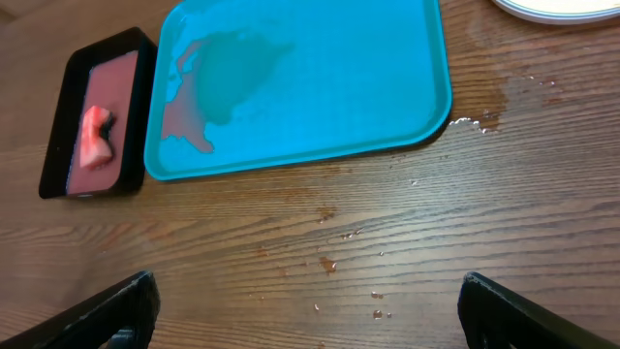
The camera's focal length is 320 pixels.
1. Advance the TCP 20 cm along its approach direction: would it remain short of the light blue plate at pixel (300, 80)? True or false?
True
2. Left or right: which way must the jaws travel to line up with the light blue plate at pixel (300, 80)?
left
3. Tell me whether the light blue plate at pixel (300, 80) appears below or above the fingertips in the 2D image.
Above
